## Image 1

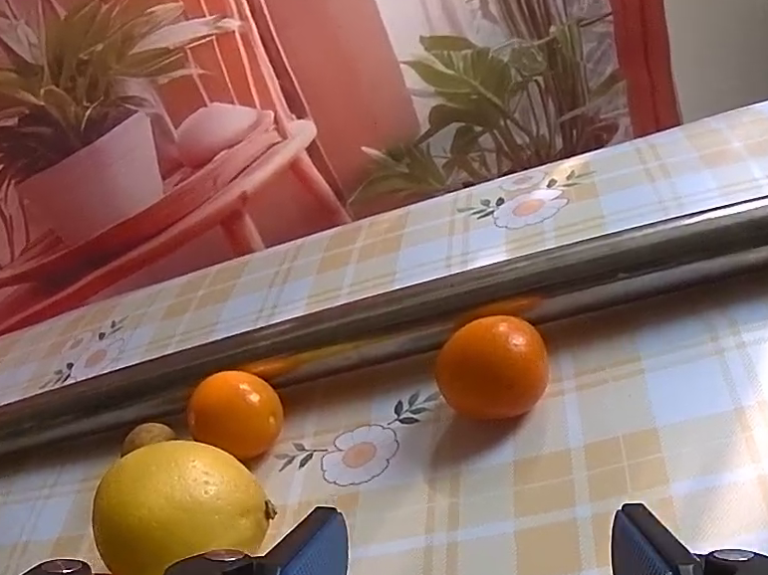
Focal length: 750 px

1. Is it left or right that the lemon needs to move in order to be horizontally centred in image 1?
right
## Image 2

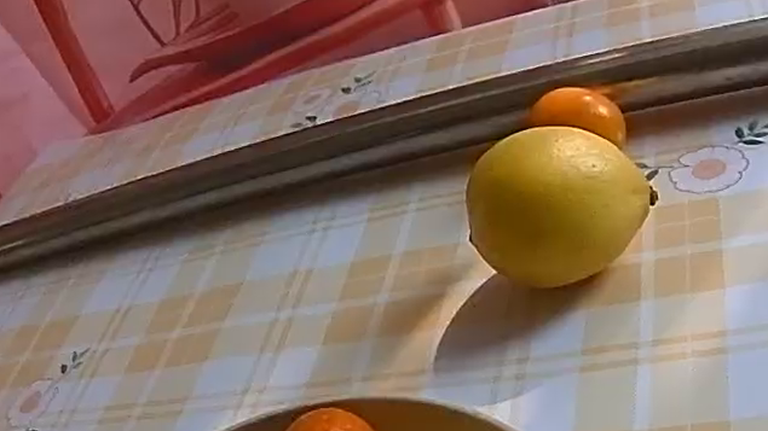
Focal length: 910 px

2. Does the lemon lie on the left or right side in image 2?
right
